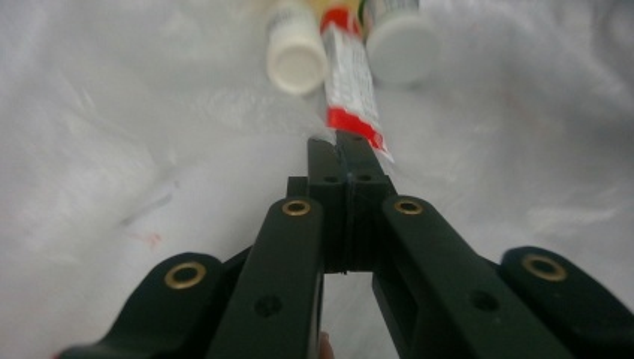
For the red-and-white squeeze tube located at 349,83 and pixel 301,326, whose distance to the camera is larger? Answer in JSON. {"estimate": "red-and-white squeeze tube located at 349,83"}
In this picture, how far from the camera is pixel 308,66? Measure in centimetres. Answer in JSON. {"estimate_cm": 17.3}
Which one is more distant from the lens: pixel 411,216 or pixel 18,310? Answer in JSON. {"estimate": "pixel 18,310"}
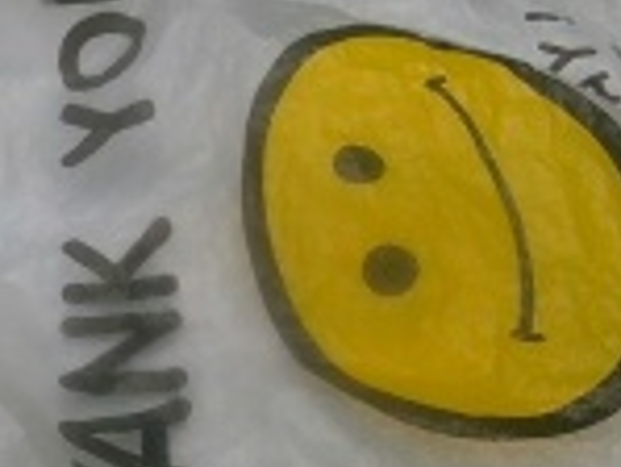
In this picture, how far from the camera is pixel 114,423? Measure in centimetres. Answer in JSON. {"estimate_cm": 18.1}
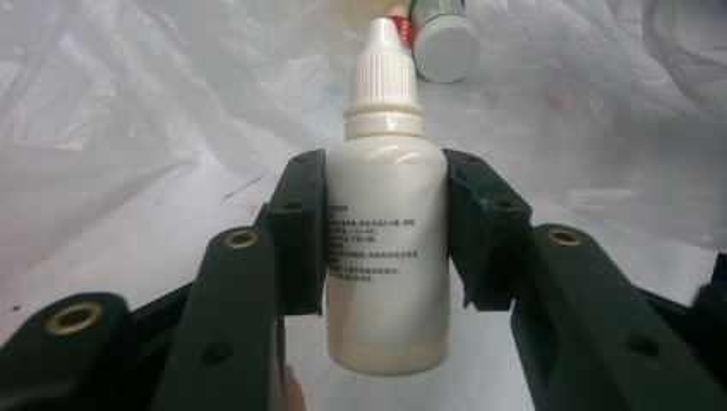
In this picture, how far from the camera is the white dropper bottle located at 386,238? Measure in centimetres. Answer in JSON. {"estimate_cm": 7.9}
